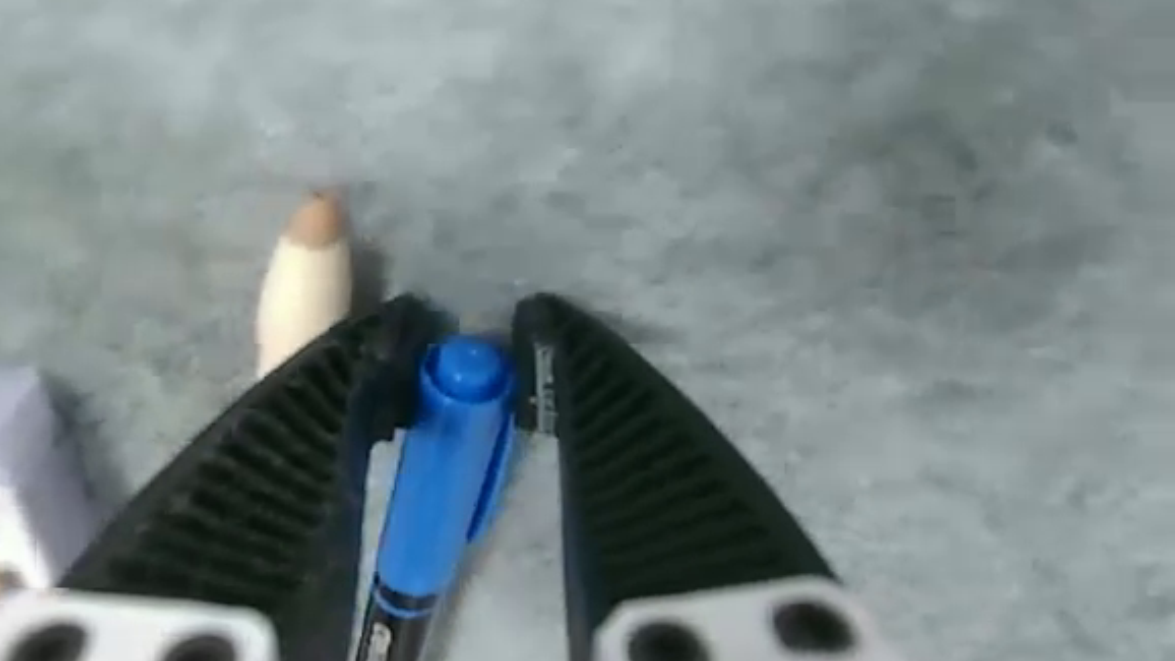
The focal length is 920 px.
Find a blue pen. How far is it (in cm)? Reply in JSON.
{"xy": [434, 489], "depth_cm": 12.0}
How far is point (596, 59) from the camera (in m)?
0.102
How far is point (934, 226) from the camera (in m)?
0.110
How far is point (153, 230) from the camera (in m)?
0.117
